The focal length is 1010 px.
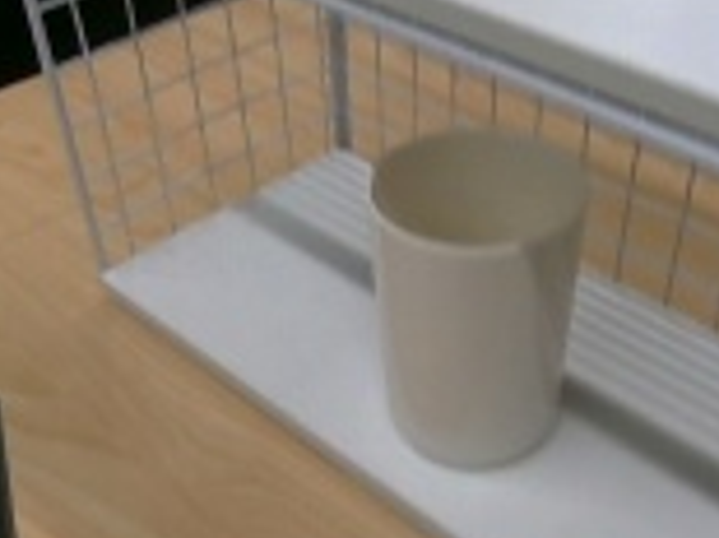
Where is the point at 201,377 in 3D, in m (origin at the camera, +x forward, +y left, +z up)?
(0.434, 0.067, -0.047)

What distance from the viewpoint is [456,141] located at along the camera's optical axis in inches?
13.86

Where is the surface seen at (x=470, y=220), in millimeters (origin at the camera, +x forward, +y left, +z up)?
(367, -41, 17)

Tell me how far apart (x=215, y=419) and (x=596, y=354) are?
158 millimetres

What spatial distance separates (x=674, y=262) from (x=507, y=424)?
6.65 inches

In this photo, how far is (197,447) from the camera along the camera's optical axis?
401 mm

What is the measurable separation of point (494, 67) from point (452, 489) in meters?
0.174

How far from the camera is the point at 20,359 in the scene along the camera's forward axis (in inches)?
17.72

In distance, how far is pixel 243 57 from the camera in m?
0.675

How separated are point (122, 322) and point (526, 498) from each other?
210 millimetres

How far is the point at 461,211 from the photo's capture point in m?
0.365

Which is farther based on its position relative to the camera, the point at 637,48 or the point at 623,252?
the point at 623,252

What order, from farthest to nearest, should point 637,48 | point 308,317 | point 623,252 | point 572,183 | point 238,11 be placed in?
point 238,11, point 623,252, point 308,317, point 572,183, point 637,48

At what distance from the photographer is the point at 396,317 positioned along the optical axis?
1.094 ft

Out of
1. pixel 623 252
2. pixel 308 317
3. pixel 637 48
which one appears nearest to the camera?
pixel 637 48

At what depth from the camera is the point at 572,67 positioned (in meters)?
0.217

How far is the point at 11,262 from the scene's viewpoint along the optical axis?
51.0cm

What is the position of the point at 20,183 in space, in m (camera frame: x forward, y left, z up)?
(0.568, 0.185, 0.046)

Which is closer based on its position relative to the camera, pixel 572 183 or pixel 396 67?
pixel 572 183

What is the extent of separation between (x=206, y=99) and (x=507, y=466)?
14.09 inches

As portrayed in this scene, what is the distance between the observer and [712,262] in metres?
0.480

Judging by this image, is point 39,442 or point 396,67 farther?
point 396,67

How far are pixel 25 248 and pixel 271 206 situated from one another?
0.415ft
